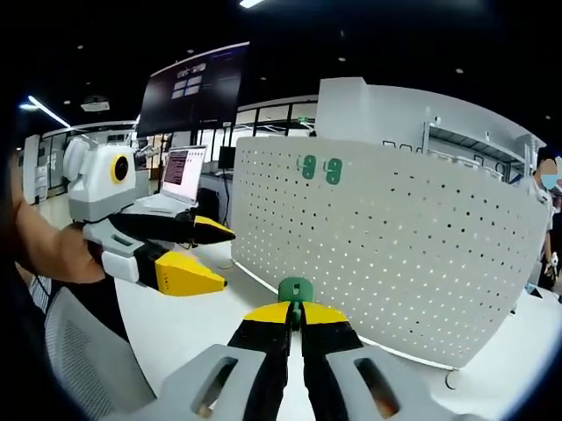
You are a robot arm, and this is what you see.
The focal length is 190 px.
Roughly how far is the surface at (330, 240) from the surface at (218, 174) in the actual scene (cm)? roughly 274.2 cm
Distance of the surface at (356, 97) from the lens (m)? The surface at (356, 97) sits about 2.308 m away.
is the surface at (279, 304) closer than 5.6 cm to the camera no
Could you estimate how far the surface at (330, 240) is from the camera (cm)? It's 33.1 cm away.
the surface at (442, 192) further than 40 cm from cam no
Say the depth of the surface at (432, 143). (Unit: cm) The depth is 183.5 cm.
